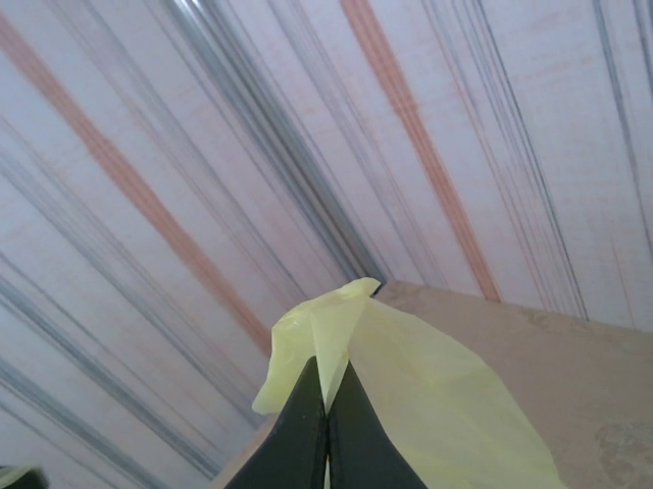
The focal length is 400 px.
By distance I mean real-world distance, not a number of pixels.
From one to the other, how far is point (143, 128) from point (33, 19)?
188mm

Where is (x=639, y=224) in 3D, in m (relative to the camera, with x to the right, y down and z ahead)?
(0.318, -0.018, 0.402)

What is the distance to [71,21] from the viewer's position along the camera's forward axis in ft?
1.86

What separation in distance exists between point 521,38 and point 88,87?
0.57 m

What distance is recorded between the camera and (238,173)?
72.1 centimetres

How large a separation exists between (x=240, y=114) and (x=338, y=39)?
26.0cm

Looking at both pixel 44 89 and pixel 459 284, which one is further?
pixel 459 284

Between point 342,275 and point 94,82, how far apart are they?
560mm

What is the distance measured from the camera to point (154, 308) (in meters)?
0.66

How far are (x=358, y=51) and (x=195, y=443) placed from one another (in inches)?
27.35

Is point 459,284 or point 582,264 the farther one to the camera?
point 459,284

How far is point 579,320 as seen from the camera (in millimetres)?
541

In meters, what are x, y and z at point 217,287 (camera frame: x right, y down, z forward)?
(-0.190, 0.082, 0.718)

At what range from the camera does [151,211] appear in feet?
2.12

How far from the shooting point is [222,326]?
0.73 m

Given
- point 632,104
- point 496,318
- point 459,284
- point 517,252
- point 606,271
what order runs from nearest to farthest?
point 632,104
point 606,271
point 517,252
point 496,318
point 459,284

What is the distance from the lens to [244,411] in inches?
30.01

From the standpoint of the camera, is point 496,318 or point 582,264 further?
point 496,318

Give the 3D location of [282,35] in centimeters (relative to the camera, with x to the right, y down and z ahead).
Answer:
(-6.1, -30.3, 58.4)

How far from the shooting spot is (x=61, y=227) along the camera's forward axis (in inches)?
22.95

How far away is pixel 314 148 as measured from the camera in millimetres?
718

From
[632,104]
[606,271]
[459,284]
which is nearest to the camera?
[632,104]

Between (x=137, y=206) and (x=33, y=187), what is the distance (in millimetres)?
137
